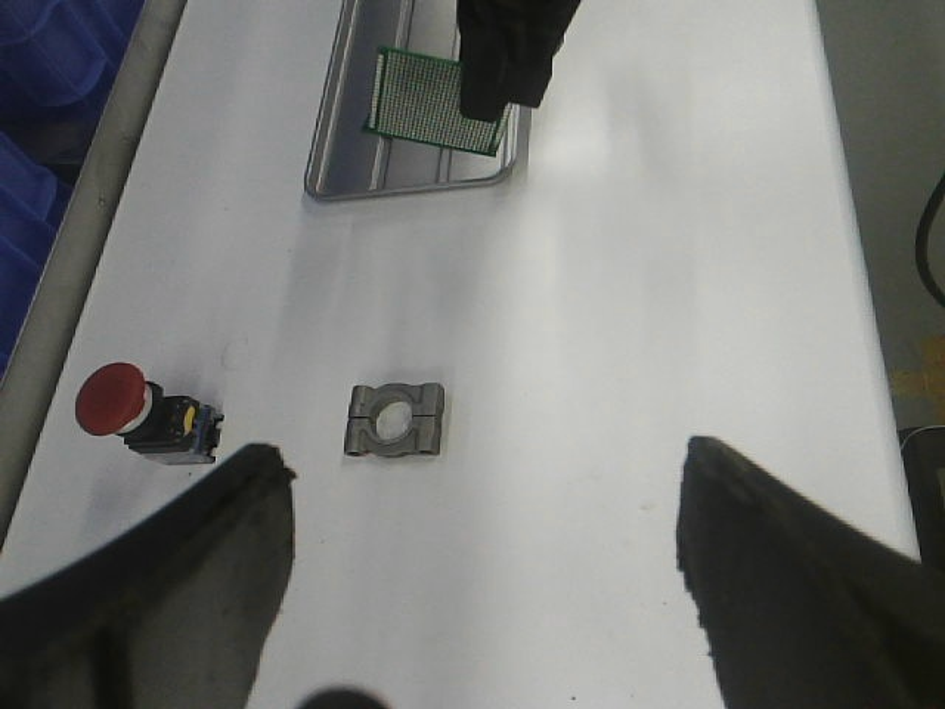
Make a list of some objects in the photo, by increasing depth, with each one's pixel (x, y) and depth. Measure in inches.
1. red push button switch: [111, 398], 14.2 in
2. gray metal clamp: [423, 436], 15.0 in
3. blue plastic bin: [33, 203], 18.5 in
4. blue plastic bin: [46, 49], 19.1 in
5. gray metal tray: [346, 161], 19.4 in

